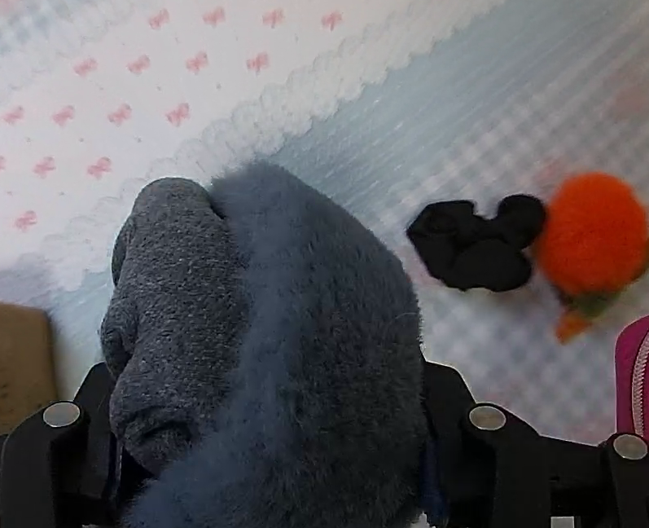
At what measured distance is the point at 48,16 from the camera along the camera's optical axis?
0.30m

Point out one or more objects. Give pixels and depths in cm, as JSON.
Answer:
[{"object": "box", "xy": [6, 357], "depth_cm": 22.0}]

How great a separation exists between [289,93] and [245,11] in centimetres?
7.2

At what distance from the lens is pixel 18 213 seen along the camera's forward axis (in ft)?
0.91

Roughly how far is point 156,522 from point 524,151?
1.031 feet

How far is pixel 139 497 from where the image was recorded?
7.4 cm

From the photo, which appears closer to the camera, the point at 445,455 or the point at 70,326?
the point at 445,455

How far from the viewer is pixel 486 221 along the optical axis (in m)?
0.28

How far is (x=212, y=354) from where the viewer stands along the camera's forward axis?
0.08 m

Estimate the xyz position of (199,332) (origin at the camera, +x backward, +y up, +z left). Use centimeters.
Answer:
(-8.1, -1.2, 2.0)

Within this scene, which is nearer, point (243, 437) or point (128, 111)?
point (243, 437)

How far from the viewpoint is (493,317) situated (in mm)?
294

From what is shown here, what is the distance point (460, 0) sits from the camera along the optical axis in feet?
1.08

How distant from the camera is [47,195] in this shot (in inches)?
11.10

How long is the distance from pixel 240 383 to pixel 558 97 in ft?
1.11

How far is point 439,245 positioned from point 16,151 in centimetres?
27.6

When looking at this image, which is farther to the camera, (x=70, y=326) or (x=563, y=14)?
(x=563, y=14)

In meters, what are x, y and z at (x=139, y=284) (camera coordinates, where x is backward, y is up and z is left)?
(-0.086, -0.004, 0.033)
